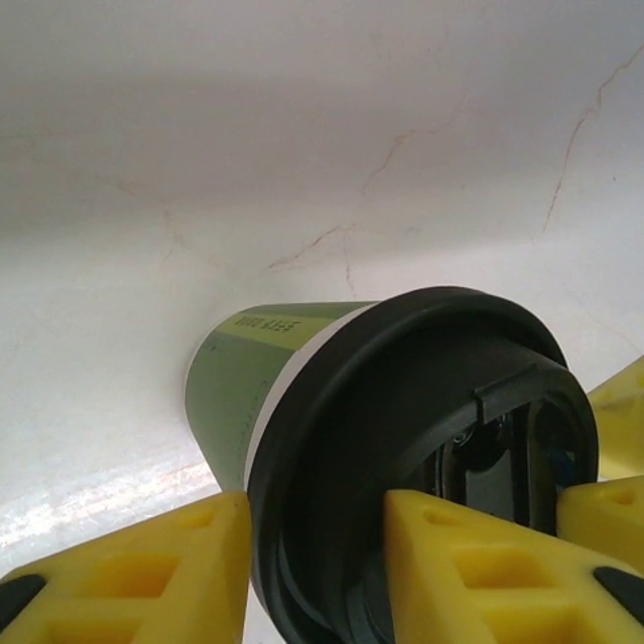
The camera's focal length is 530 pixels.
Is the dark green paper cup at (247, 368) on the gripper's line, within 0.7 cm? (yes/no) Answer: no
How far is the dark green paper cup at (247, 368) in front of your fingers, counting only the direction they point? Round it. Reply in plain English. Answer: Still 5 cm.
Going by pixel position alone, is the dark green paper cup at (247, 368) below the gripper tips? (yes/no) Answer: No.
